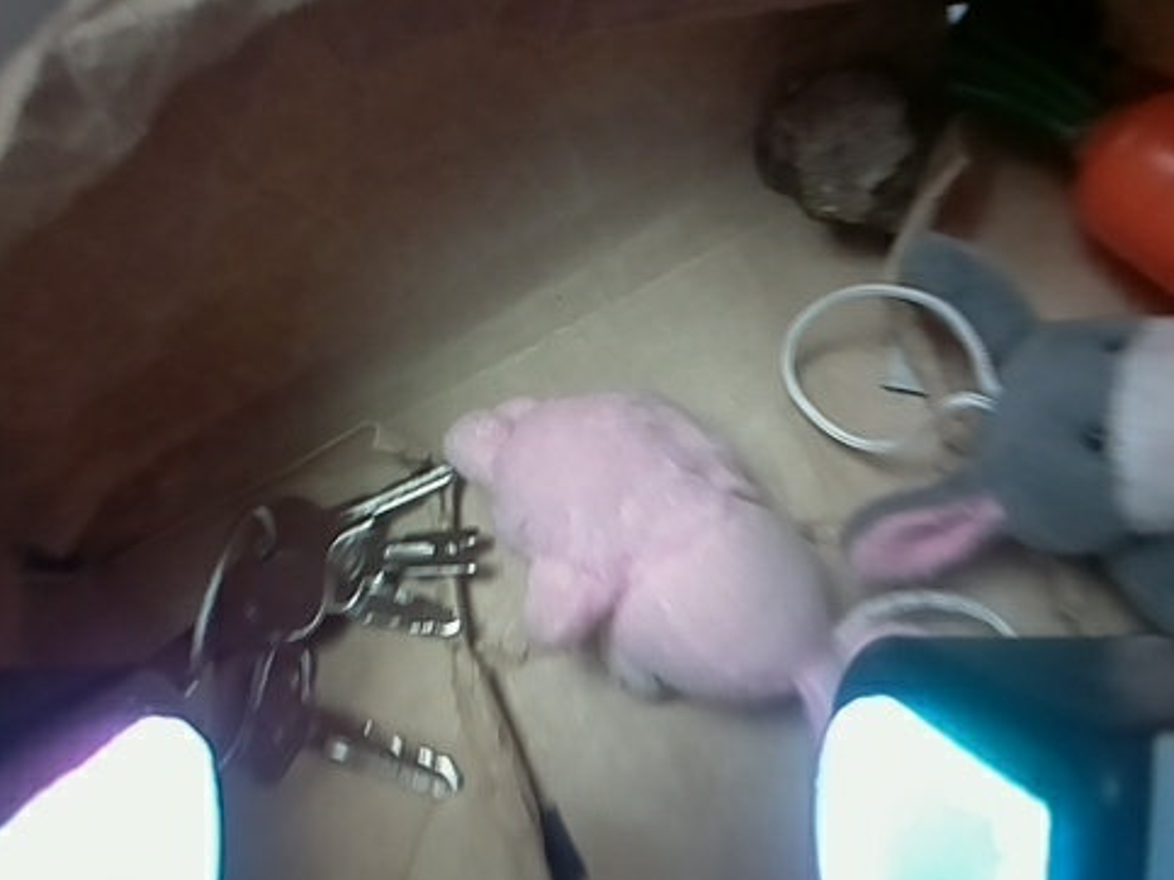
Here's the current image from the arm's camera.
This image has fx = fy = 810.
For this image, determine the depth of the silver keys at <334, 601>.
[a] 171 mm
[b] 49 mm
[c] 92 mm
a
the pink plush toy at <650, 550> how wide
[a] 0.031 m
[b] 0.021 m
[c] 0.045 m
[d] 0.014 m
c
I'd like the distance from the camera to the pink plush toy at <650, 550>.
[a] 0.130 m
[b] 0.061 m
a
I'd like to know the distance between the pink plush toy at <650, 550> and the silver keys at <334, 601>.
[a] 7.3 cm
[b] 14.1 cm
a
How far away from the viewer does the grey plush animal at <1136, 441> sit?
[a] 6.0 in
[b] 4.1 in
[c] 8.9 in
b
